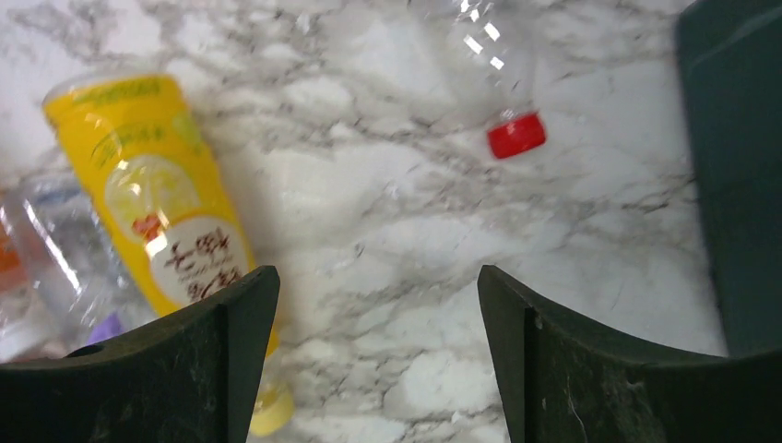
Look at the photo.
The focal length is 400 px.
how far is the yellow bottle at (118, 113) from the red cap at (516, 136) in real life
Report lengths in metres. I'd say 0.205 m.
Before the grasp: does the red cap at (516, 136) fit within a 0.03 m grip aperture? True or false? true
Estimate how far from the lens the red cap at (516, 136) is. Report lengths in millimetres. Estimated at 219 mm.
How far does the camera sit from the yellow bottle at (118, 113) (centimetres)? Approximately 19.5 cm.
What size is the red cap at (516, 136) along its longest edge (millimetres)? It's 29 mm long.
